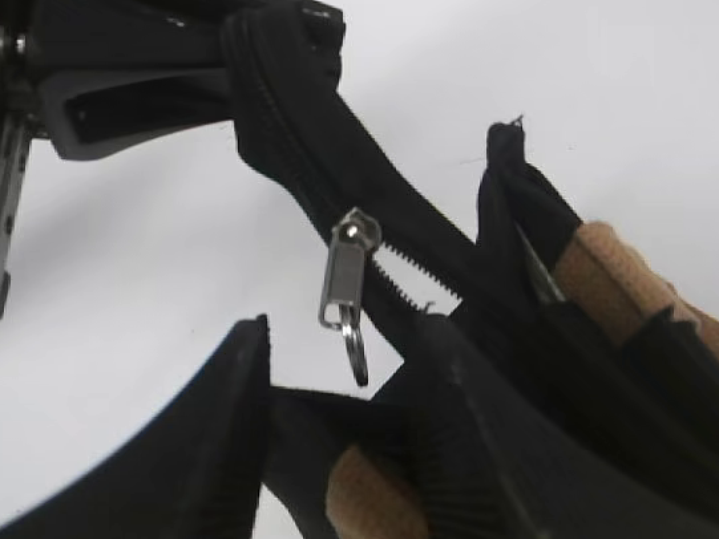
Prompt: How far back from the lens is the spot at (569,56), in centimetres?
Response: about 35.2 cm

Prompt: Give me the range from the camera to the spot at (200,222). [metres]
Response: about 0.364 m

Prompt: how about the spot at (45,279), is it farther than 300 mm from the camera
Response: yes

